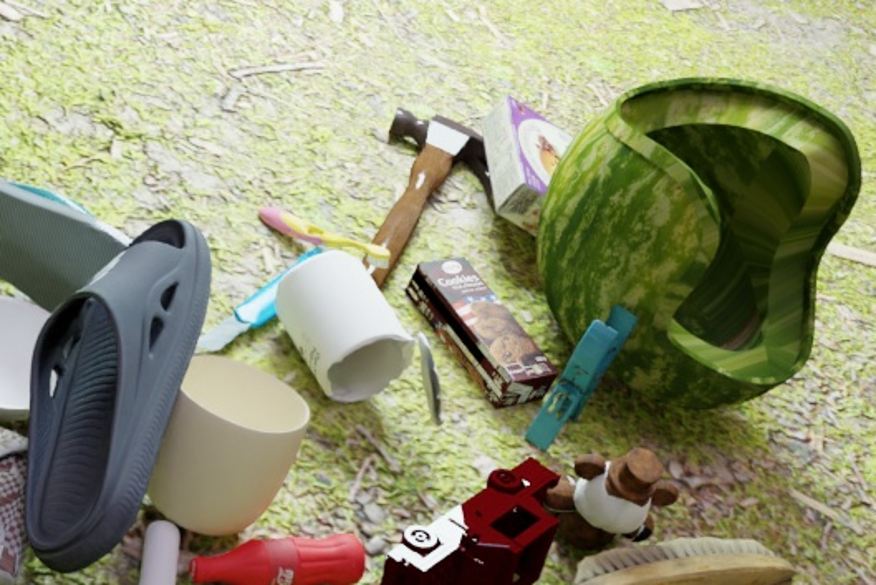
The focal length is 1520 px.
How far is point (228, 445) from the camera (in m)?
0.972
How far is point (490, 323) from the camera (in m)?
1.233
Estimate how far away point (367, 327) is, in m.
1.106
